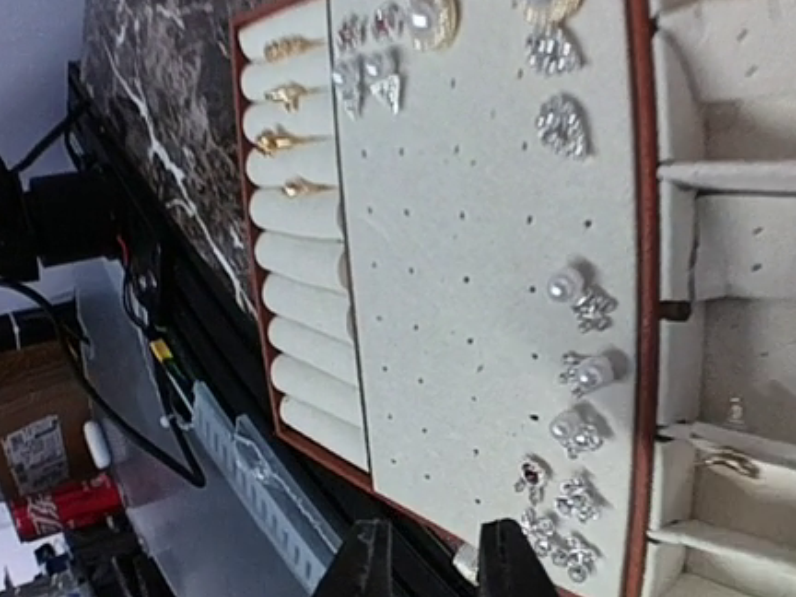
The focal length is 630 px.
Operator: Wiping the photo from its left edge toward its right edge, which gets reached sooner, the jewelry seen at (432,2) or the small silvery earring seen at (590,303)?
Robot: the jewelry
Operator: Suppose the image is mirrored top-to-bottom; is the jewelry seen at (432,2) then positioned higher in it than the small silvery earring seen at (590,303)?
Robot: no
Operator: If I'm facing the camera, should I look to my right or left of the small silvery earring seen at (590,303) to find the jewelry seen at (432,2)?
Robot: right
